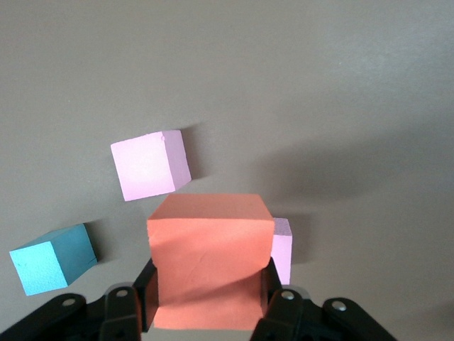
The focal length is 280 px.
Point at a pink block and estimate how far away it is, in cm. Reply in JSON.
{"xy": [150, 161], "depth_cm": 28.5}
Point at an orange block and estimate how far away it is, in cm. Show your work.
Position in the image: (211, 239)
Edges: (153, 261), (268, 261)
Span in pixels = 268 - 153 = 115 px
Actual span ≈ 5.7 cm
Distance = focal length × actual span / span in pixels = 280 × 5.7 / 115 = 13.9 cm
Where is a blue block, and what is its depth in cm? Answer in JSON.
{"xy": [54, 259], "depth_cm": 31.8}
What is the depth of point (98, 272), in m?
0.38
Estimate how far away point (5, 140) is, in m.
0.37
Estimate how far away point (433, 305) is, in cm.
32.9
